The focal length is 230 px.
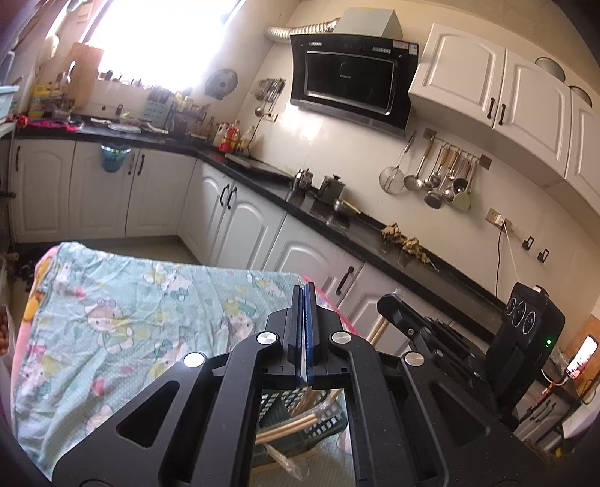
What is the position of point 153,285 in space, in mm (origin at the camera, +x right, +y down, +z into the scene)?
(-324, 103, 432)

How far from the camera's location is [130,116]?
116.0 centimetres

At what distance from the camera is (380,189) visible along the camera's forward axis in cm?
129.1

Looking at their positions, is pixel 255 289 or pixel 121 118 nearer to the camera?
pixel 255 289

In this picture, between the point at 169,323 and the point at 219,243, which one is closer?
the point at 169,323

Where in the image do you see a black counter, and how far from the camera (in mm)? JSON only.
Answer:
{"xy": [337, 224], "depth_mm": 941}

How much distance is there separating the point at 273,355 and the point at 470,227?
133.3 cm

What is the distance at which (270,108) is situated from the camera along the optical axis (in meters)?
1.725

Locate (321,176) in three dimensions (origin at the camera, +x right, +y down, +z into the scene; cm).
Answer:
(14.6, -41.5, 150.2)

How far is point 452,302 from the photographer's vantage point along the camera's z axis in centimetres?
64.6

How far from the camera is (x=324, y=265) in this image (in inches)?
35.37

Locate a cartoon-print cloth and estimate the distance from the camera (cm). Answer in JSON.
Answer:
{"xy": [113, 299], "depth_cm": 33.4}

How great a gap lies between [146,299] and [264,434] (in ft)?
1.181

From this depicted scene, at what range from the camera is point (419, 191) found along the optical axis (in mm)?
1167

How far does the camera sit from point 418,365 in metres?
0.059

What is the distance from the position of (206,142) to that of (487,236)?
2041mm

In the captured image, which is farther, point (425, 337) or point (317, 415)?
point (317, 415)

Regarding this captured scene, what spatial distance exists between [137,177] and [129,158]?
131 mm

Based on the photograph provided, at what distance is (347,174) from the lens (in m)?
1.401
